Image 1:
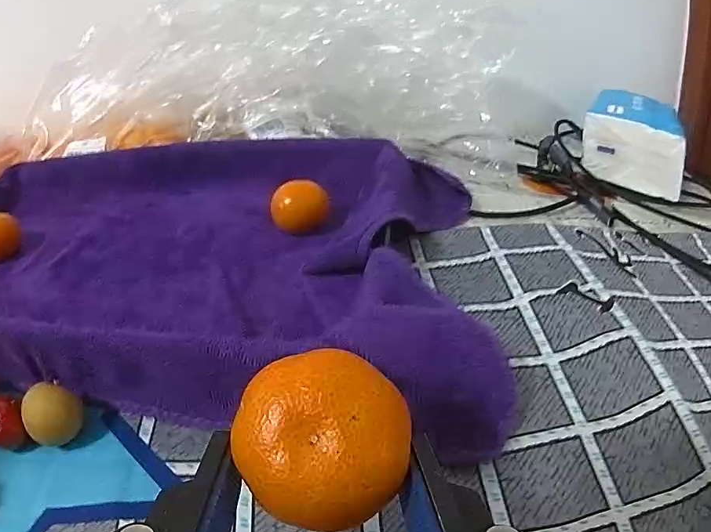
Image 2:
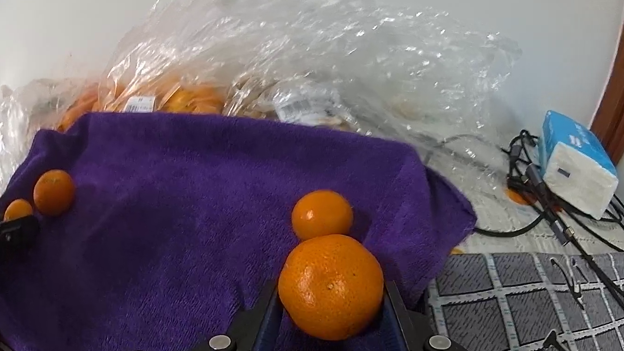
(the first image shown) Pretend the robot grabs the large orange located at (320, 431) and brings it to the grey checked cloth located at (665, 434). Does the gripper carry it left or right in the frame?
right

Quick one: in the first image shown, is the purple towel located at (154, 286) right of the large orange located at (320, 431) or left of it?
left

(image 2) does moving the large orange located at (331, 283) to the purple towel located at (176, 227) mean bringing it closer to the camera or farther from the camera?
farther

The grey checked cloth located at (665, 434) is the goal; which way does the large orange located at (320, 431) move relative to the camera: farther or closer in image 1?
farther

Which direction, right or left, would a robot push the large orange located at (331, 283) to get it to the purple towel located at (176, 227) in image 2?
left

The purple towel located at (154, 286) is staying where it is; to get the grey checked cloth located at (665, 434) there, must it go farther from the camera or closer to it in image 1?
farther

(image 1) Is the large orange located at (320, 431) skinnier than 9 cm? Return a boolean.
true

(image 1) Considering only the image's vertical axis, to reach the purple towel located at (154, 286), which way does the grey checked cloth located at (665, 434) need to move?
up

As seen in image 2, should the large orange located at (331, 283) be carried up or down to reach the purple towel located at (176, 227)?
up

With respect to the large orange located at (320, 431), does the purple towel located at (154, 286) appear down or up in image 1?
up

